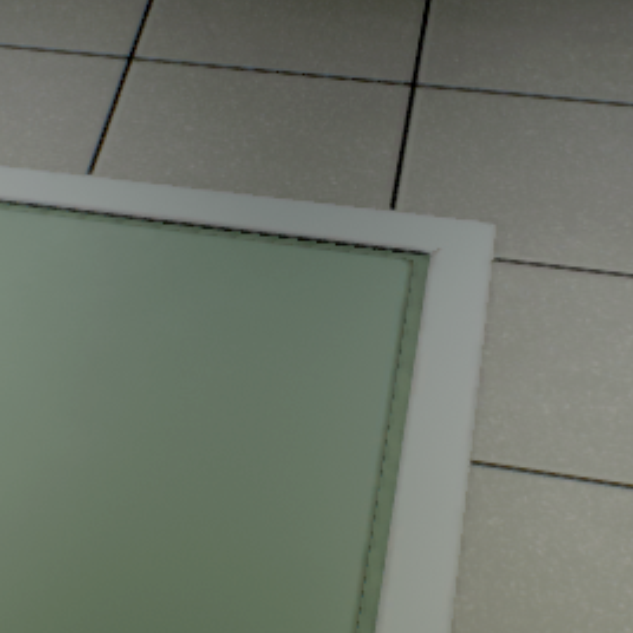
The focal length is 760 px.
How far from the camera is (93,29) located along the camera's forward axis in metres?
2.21

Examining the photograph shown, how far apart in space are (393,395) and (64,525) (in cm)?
76

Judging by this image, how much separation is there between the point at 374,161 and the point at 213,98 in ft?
1.62

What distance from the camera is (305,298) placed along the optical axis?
1.80m

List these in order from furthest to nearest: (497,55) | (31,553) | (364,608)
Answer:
(497,55) > (31,553) > (364,608)

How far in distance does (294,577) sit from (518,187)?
1053 mm

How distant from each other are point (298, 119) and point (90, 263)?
653mm

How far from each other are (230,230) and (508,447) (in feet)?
2.79

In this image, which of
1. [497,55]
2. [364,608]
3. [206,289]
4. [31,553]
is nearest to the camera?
[364,608]

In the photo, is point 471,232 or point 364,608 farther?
point 471,232

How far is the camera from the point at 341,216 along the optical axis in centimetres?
186

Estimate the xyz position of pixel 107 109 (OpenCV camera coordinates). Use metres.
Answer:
(-0.57, -0.58, 2.10)

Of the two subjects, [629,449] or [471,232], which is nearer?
[629,449]

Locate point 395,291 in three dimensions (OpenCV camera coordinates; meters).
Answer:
(0.19, -0.07, 1.78)

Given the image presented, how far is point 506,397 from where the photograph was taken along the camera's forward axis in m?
1.69

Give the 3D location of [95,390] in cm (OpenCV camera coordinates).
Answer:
(-50, 16, 180)

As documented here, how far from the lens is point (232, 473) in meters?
1.69

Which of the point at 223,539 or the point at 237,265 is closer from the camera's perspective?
the point at 223,539

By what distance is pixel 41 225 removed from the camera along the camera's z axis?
77.4 inches

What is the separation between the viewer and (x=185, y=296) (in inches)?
72.7

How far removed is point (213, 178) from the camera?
1983mm

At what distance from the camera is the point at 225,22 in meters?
2.16

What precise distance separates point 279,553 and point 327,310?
54cm
